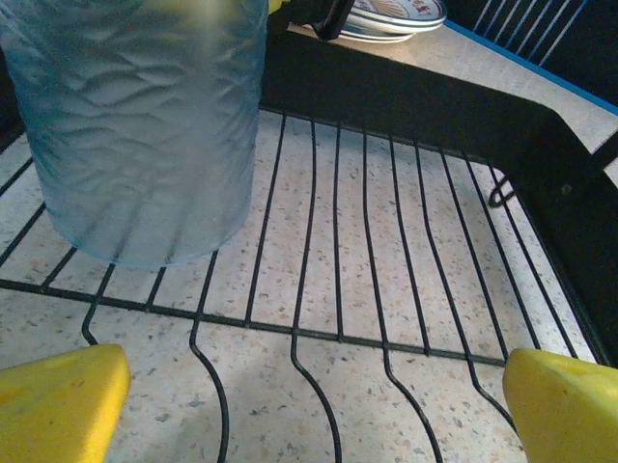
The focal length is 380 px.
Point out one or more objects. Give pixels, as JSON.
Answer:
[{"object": "tumbler", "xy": [145, 124]}]

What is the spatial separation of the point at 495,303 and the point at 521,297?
0.02 meters

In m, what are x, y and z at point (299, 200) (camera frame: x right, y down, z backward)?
(-0.005, -0.018, -0.223)

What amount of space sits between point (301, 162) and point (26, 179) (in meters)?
0.15

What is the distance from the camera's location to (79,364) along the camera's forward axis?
0.08 m

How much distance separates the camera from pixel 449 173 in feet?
0.92

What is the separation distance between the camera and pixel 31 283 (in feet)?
0.50

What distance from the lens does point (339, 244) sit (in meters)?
0.21

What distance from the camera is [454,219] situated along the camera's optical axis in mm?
245

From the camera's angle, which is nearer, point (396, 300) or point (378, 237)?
point (396, 300)

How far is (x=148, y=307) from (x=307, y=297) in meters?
0.07

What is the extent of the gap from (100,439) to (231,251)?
109 millimetres

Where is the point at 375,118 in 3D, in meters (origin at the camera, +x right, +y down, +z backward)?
(0.049, -0.083, -0.278)

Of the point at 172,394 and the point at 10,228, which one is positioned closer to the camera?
the point at 172,394

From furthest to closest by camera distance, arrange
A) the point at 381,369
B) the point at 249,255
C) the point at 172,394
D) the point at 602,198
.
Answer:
the point at 602,198 > the point at 249,255 > the point at 381,369 > the point at 172,394

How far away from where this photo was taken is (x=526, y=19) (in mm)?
519

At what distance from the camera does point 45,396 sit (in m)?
0.07

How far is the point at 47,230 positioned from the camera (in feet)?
0.56
